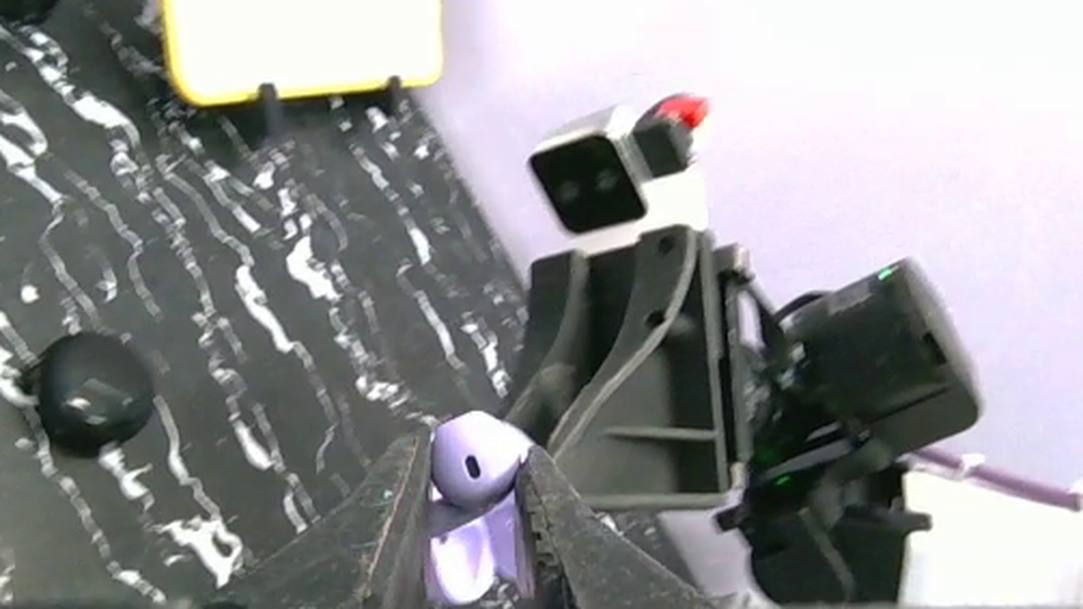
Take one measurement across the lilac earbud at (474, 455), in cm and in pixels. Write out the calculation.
Real span ≈ 1.6 cm
Endpoints: (452, 504), (492, 418)
Apparent span = sqrt((492 - 452)^2 + (504 - 418)^2) = 95 px
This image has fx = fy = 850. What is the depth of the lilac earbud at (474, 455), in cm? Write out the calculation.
Depth = focal length * real span / apparent span = 850 * 1.6 / 95 = 14.3 cm
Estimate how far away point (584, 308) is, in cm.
32.3
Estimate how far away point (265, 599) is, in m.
0.081
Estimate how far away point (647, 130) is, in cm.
32.7
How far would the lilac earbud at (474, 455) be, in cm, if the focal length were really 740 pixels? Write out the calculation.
Depth = focal length * real span / apparent span = 740 * 1.6 / 95 = 12.5 cm
